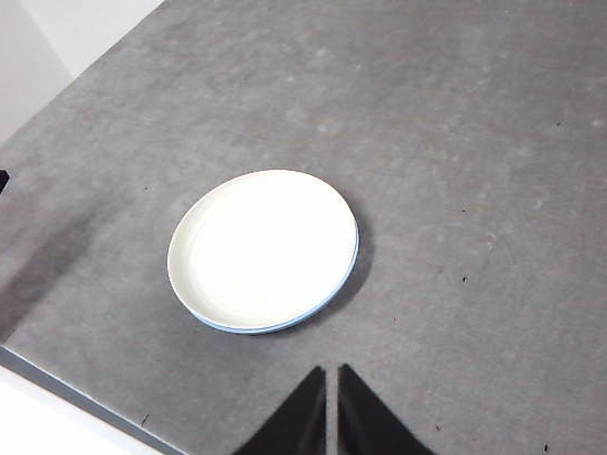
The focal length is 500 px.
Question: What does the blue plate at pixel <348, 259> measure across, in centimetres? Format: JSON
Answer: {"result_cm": 20.1}

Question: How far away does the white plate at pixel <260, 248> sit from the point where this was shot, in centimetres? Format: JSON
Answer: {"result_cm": 54.6}

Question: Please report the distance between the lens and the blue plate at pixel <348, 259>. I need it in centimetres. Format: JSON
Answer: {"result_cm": 50.2}

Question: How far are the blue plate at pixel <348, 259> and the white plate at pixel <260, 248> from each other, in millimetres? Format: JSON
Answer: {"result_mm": 106}

